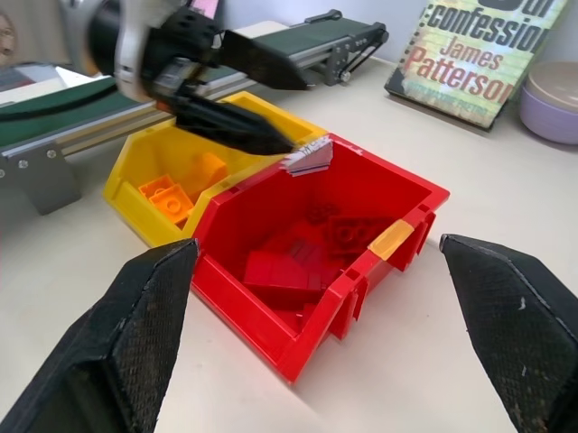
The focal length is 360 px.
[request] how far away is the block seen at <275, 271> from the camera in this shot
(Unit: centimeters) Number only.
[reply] 26.3
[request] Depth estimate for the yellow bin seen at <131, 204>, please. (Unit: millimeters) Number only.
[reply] 294
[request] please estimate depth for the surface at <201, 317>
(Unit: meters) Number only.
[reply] 0.265
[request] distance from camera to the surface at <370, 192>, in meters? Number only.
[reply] 0.305
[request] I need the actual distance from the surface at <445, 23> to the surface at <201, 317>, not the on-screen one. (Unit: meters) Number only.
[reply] 0.545
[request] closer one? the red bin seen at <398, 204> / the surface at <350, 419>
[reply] surface at <350, 419>
